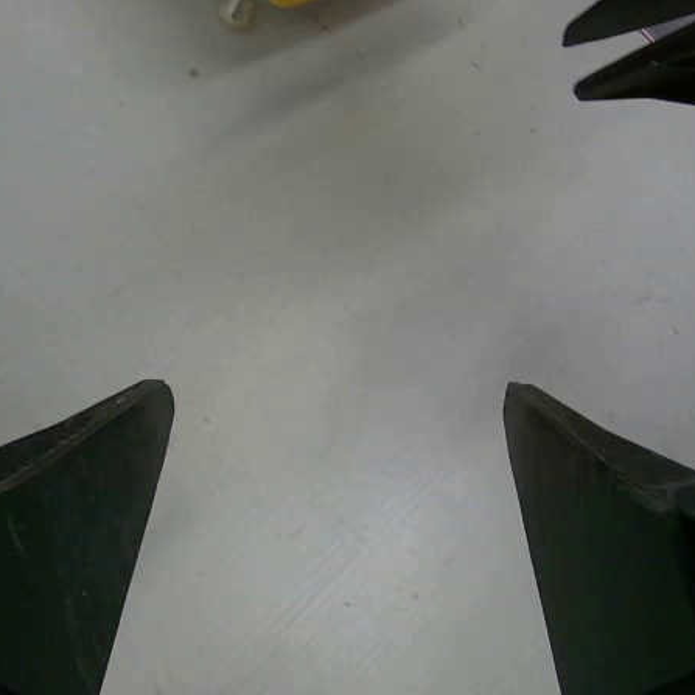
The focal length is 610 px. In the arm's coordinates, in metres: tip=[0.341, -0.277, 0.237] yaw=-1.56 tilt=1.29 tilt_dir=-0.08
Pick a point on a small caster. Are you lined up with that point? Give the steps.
Small caster: pixel (235, 10)
Going straight down, the gripper lands at: (231, 496)
Gap right in the picture ≈ -0.028 m
Gap up in the picture ≈ 0.336 m
Picture right, in the arm's axes = (cos(yaw), sin(yaw)) = (cos(-1.56), sin(-1.56)) = (0.011, -1.000)
Picture up, in the arm's axes = (-sin(yaw), cos(yaw)) = (1.000, 0.011)
Move = gap right × picture right + gap up × picture up = -0.028 × (0.011, -1.000) + 0.336 × (1.000, 0.011) = (0.336, 0.032) m
Goal = tip + move = (0.341, -0.277) + (0.336, 0.032) = (0.677, -0.245) m
Length of the move = √(0.336² + 0.032²) = 0.338 m
Lined up (within 0.02 m)? 0.338 ≥ 0.02, so no
